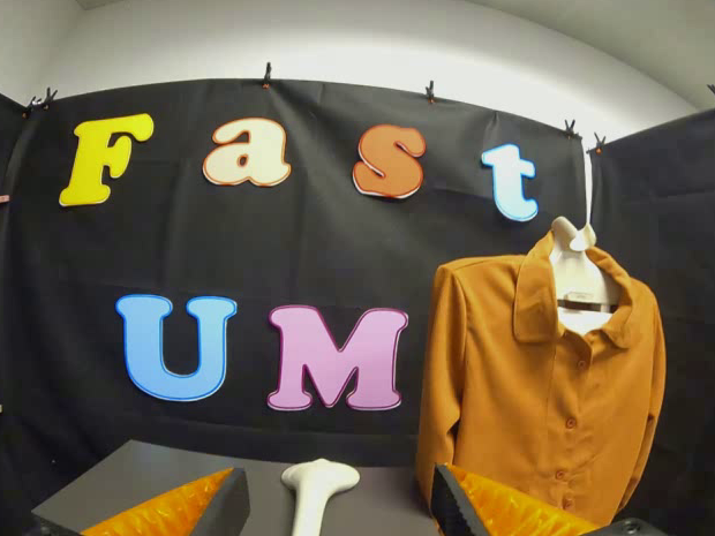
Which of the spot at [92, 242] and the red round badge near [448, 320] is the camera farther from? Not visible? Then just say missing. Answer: missing
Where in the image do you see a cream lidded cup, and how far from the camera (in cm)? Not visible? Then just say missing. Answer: missing
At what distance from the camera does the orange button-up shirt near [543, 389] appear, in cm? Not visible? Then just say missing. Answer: 44.1
